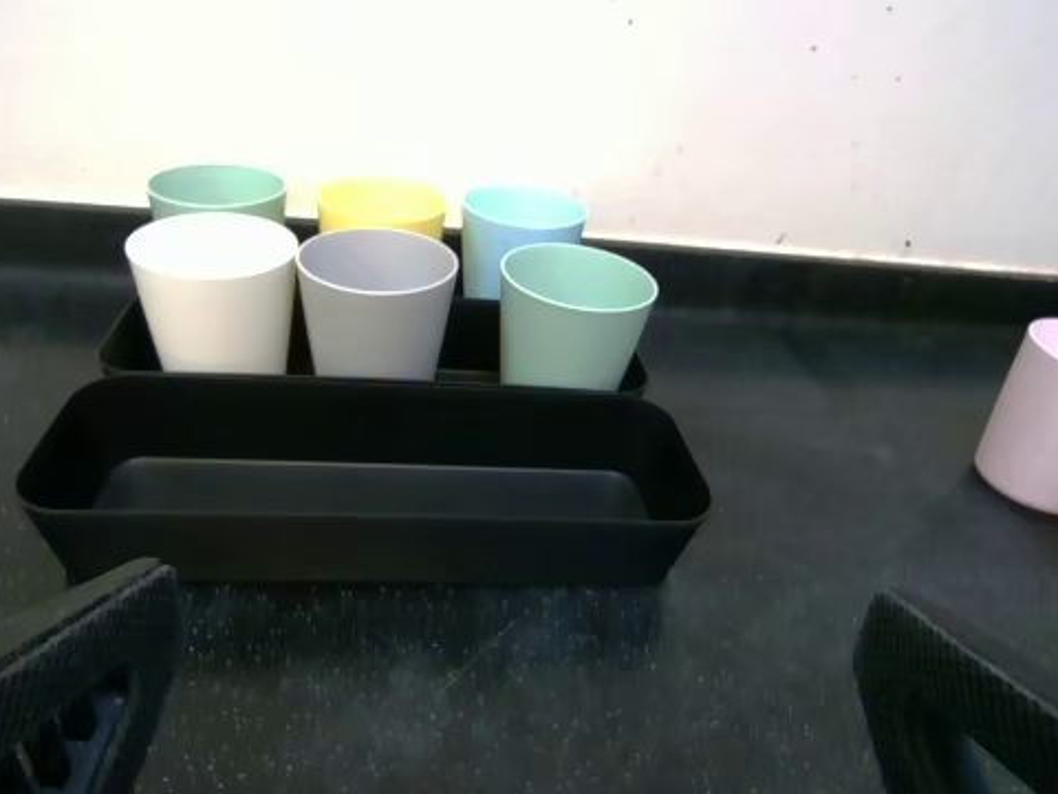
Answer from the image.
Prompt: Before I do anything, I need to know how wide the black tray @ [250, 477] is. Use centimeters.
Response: 8.9 centimeters.

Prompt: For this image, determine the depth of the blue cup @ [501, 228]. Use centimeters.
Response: 42.4 centimeters.

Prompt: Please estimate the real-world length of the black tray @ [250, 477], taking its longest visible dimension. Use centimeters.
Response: 26.9 centimeters.

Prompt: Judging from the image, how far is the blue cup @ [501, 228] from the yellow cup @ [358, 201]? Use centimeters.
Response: 9.9 centimeters.

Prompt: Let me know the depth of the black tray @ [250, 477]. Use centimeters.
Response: 33.2 centimeters.

